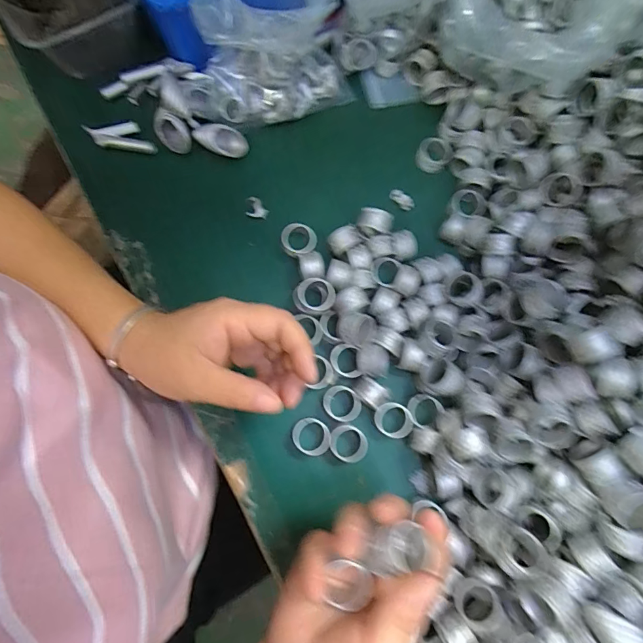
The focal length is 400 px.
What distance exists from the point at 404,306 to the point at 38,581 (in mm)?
289

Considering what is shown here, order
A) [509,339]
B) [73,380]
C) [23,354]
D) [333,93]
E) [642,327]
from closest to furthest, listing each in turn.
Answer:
1. [23,354]
2. [73,380]
3. [642,327]
4. [509,339]
5. [333,93]

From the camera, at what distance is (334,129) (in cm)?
40.2

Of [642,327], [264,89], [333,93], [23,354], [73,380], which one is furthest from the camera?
[333,93]

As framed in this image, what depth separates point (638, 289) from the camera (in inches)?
11.35

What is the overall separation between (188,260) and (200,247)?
17 mm

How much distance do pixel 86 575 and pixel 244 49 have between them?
1.290ft

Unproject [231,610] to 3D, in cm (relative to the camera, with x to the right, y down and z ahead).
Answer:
(-9.9, 31.8, 43.5)

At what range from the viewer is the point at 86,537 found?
0.203 m

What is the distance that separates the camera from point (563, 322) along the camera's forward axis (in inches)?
12.19

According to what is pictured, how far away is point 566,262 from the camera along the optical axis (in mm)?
320

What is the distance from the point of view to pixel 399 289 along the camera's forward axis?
0.345 metres

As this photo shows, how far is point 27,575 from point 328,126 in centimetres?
40.8

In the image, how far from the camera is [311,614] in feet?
0.753

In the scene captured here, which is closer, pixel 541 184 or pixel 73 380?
pixel 73 380

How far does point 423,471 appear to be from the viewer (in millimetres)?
329

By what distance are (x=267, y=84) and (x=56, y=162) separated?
1.181ft

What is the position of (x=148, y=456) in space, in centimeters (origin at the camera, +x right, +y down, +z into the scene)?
(-12.0, 9.4, 27.5)

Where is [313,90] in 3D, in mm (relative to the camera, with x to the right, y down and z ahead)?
(-7, -224, 384)

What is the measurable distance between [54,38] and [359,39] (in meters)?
0.269

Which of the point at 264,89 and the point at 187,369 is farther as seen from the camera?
the point at 264,89

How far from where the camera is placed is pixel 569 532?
0.275 metres

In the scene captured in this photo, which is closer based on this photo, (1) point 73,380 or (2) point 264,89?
(1) point 73,380
